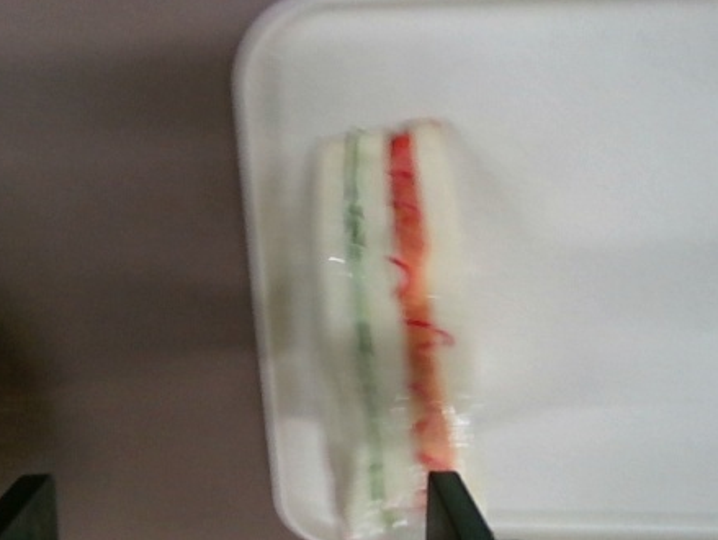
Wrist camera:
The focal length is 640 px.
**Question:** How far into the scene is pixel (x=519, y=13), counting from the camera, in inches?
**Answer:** Approx. 9.3 in

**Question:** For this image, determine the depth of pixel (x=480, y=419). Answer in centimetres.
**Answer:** Approx. 30.8 cm

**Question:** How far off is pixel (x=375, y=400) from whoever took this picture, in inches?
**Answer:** Approx. 9.3 in

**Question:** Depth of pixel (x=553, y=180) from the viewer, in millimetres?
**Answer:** Approx. 260 mm

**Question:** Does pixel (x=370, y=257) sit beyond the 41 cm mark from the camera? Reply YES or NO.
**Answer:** NO

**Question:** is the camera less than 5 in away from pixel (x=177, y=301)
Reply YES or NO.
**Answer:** NO

